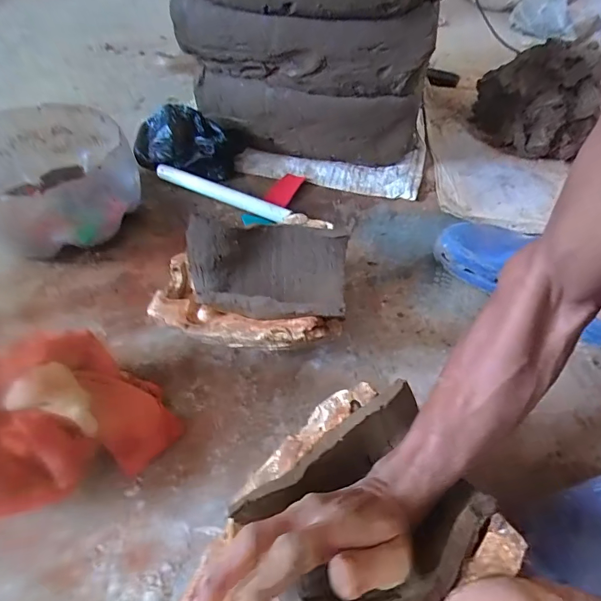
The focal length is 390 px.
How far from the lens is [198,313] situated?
456mm

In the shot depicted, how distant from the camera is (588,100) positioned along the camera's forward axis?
2.235ft

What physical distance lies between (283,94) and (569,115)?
515 mm

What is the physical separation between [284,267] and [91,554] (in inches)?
14.13

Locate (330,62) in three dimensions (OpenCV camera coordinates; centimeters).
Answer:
(4.6, -36.2, 58.6)

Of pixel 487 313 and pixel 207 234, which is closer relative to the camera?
pixel 487 313

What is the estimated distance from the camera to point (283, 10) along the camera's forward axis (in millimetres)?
546

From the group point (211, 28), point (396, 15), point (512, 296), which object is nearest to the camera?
point (512, 296)

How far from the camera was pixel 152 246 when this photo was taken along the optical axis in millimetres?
602

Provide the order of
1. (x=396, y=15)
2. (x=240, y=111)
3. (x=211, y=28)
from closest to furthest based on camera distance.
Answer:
(x=396, y=15)
(x=211, y=28)
(x=240, y=111)

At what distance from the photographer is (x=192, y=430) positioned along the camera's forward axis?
1.419ft

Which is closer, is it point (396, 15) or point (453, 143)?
point (396, 15)

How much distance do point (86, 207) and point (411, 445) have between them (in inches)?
19.43

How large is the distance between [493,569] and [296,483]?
0.498 feet

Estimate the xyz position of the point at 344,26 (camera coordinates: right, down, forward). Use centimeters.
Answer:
(6.2, -38.8, 54.6)

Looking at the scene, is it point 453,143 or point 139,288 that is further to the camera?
point 453,143

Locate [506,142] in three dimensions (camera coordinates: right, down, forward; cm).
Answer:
(41.1, -31.5, 76.9)

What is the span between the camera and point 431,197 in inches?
27.14

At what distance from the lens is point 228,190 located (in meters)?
0.649

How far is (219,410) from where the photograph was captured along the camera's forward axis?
450 millimetres

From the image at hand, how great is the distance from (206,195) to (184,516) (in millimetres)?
493

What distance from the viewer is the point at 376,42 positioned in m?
0.559

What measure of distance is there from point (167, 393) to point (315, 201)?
0.402 meters
